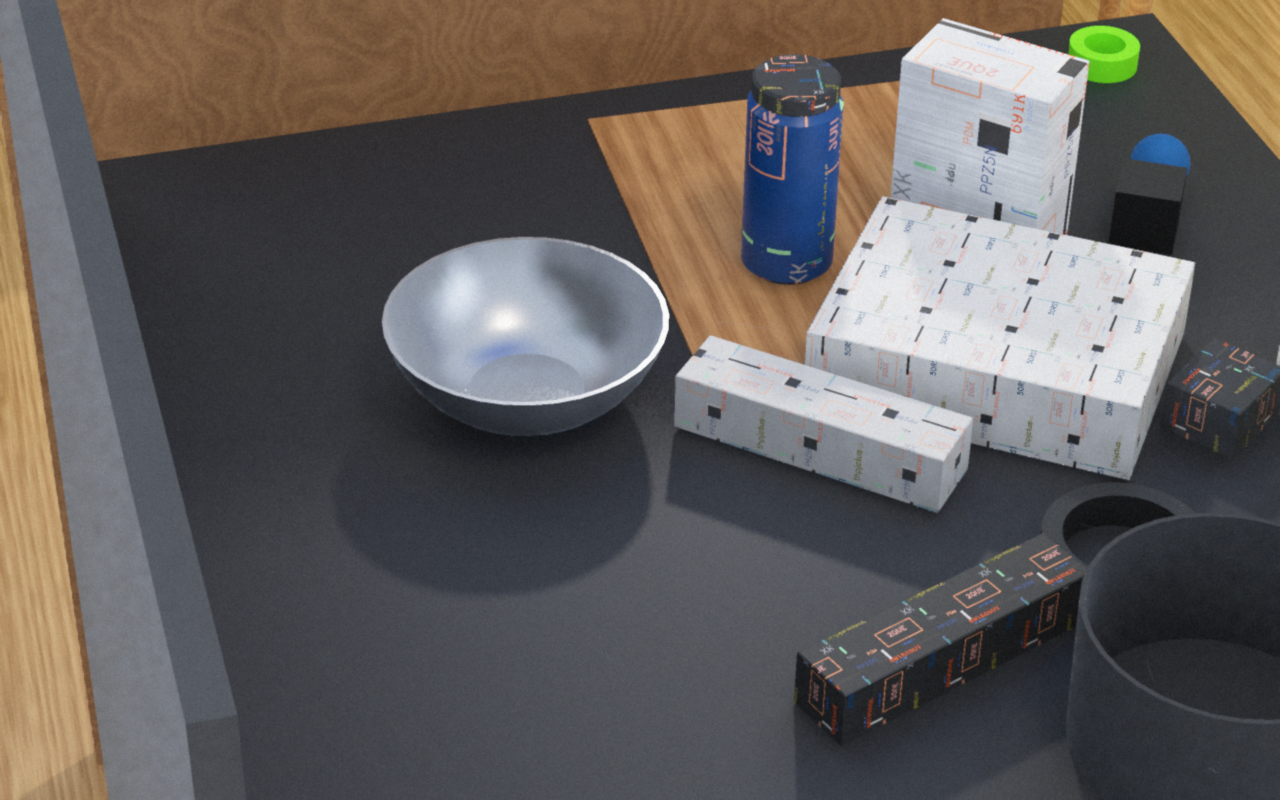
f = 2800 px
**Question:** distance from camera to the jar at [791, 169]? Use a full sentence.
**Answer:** The jar at [791, 169] lies at roughly 6.1 ft from the camera.

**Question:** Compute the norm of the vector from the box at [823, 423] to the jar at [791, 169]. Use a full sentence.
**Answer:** The distance separating the box at [823, 423] and the jar at [791, 169] is roughly 0.7 ft.

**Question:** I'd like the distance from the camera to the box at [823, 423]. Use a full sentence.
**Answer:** From where the picture was taken, the box at [823, 423] is about 5.7 ft away.

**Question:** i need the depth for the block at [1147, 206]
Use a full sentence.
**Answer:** The z-distance from the camera to the block at [1147, 206] is 6.3 ft.

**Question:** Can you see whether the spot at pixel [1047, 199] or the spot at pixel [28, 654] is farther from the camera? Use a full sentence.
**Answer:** Seen from the camera, of the spot at pixel [1047, 199] and the spot at pixel [28, 654] the further one is the spot at pixel [28, 654].

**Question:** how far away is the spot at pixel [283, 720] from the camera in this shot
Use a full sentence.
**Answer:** The estimated depth of the spot at pixel [283, 720] from the camera is 5.2 ft.

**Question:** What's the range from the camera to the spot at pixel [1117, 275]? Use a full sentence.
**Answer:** The camera depth at the spot at pixel [1117, 275] is 6.0 ft.

